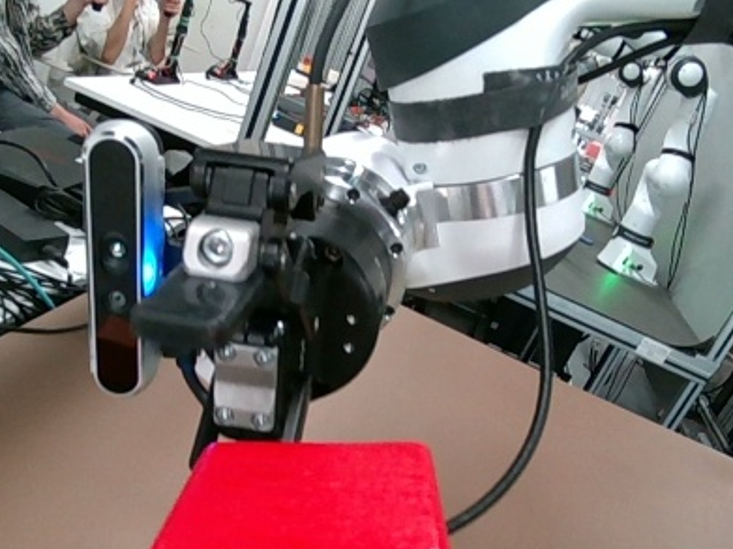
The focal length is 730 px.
What's the distance to the spot at <25, 445> from the camera position?
=> 26.0 inches
What's the distance to the spot at <229, 244> from the camera position?
=> 10.6 inches
What's the distance to the spot at <732, 306> from the camera position?
=> 82.4 inches
What's the distance to the spot at <36, 214> from the camera position?
=> 42.0 inches
What's the distance to the spot at <660, 471> from the camera position?
=> 45.7 inches
What's the distance to the spot at <293, 396> from the camera position?
=> 12.8 inches
What's the camera depth reading for the spot at <698, 235>?
=> 94.7 inches
Can you estimate how far the spot at <698, 235> is from the spot at <660, 471>?
=> 57.4 inches
